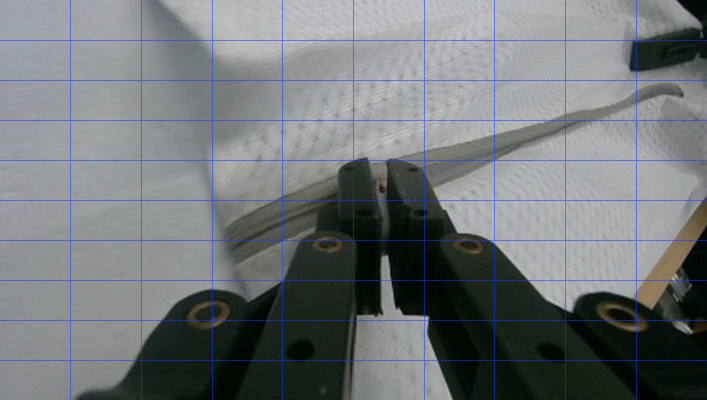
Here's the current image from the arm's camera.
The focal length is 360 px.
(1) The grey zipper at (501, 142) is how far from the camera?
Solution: Maybe 18.6 centimeters.
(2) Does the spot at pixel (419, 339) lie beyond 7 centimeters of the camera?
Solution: yes
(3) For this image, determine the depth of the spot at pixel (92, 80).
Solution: 11.4 centimeters or so.
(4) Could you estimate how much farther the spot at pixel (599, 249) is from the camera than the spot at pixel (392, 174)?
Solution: It's 9.9 centimeters farther away.
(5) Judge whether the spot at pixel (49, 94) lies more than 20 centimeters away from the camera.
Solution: no
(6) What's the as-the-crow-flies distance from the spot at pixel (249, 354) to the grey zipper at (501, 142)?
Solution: Roughly 16.6 centimeters.
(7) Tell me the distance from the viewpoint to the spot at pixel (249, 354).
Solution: Its depth is about 6.1 centimeters.
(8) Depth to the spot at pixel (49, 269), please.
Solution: Estimated at 9.6 centimeters.
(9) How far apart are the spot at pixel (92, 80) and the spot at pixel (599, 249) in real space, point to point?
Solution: Close to 24.5 centimeters.
